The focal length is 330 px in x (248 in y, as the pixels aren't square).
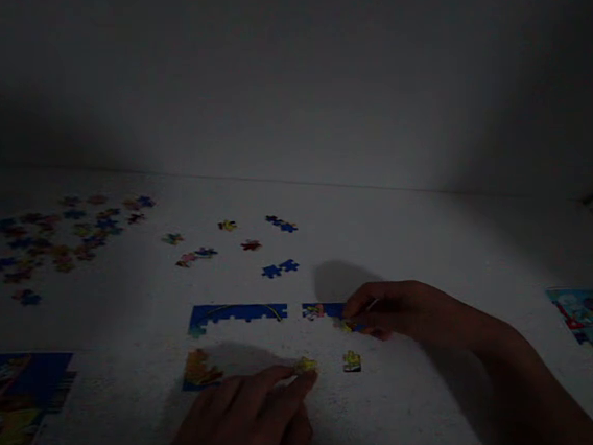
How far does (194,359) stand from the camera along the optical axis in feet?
0.884

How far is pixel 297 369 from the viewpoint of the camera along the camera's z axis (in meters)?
0.255

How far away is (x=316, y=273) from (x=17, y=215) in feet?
1.131

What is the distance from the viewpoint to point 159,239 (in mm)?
397

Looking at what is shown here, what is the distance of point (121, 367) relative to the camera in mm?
263

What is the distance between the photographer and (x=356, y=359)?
10.69 inches

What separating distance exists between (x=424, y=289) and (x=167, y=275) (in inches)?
10.28

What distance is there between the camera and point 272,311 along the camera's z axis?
1.037 feet

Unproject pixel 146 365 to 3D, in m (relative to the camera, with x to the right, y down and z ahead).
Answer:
(-0.129, 0.161, 0.264)

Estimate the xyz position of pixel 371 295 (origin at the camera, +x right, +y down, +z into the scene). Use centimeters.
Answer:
(6.8, 8.8, 28.3)

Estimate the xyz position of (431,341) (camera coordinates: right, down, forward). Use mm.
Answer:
(116, 134, 248)

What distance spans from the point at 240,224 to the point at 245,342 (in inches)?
7.95

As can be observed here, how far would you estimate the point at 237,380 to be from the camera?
218 mm

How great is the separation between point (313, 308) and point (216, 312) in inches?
3.81

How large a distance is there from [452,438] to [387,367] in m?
0.089

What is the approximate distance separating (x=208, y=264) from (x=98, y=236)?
0.432 feet

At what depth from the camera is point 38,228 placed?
39.5cm

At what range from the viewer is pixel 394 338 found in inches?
11.47
